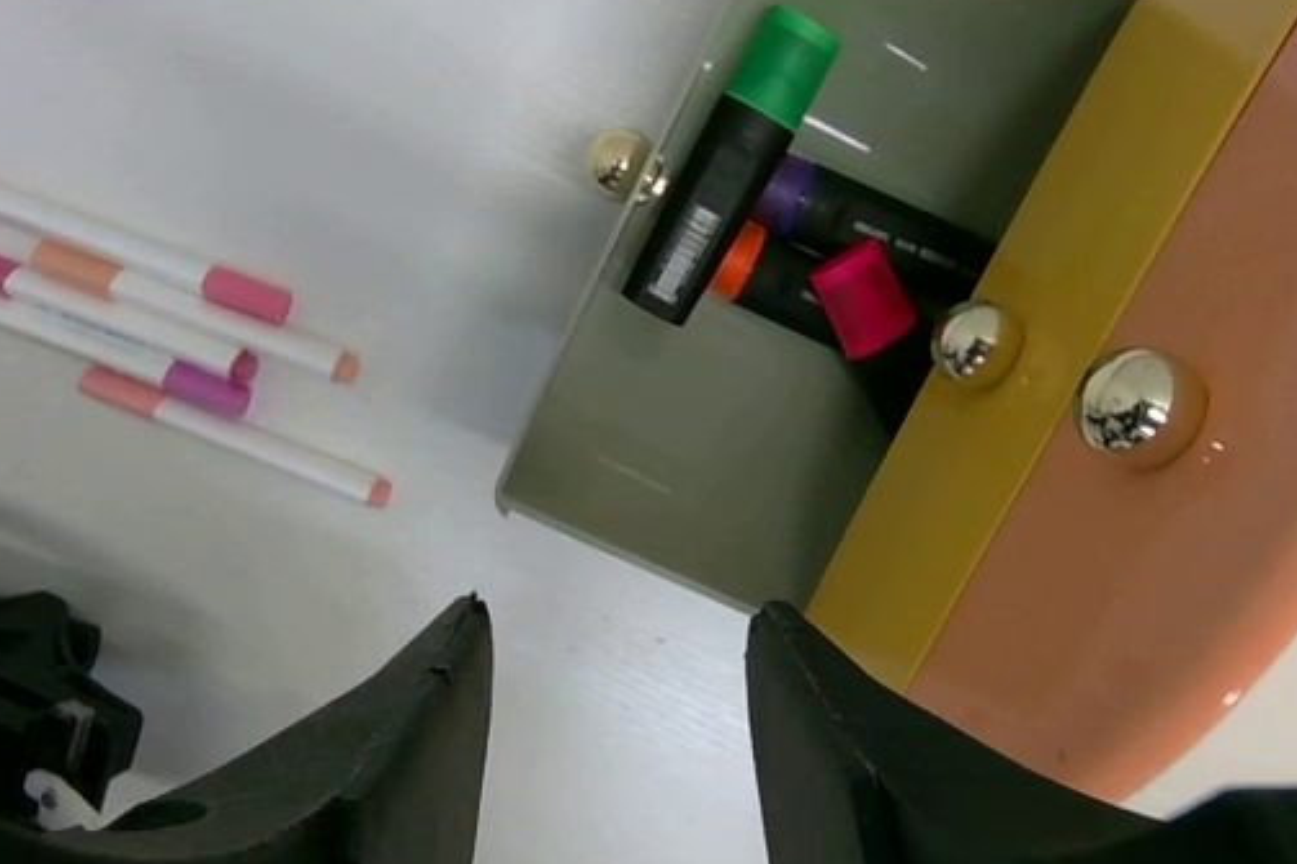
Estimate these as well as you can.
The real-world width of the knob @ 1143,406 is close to 0.021 meters.
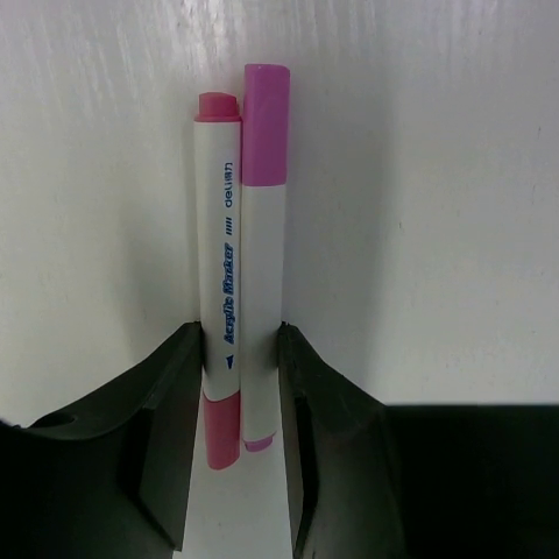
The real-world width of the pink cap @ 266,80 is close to 0.012 meters.
